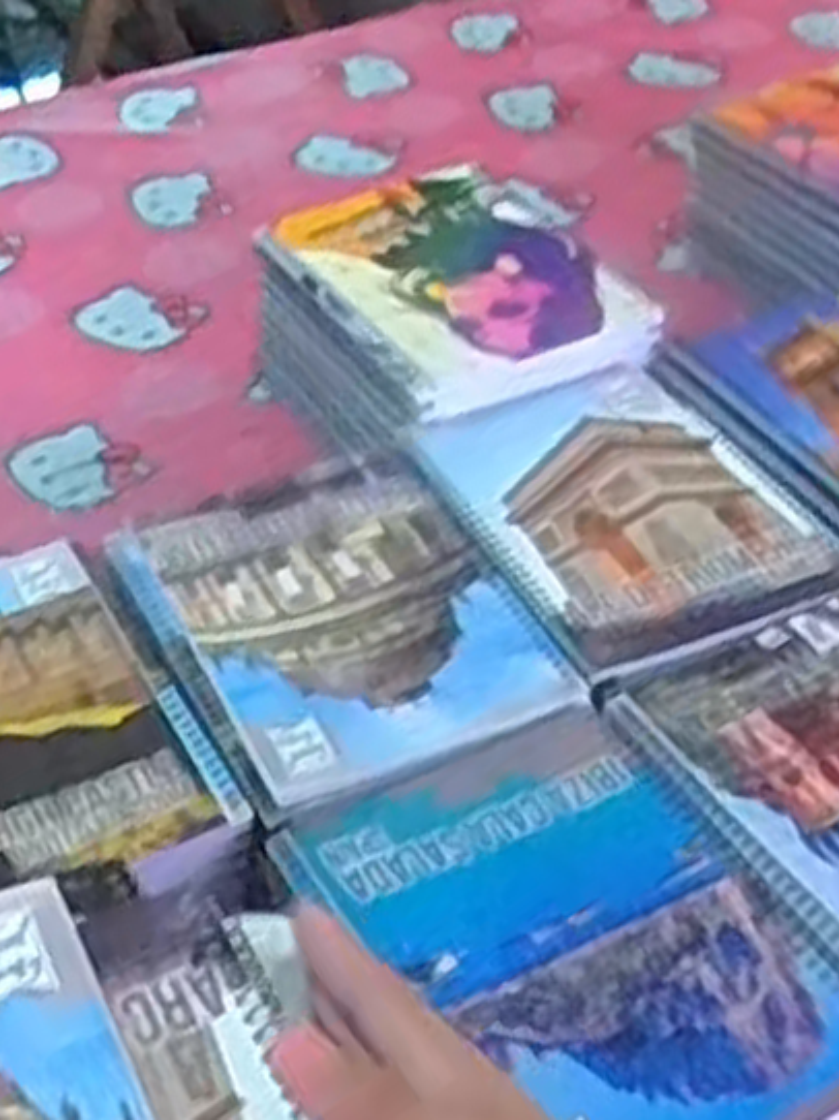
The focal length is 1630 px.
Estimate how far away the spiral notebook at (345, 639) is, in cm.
73.9
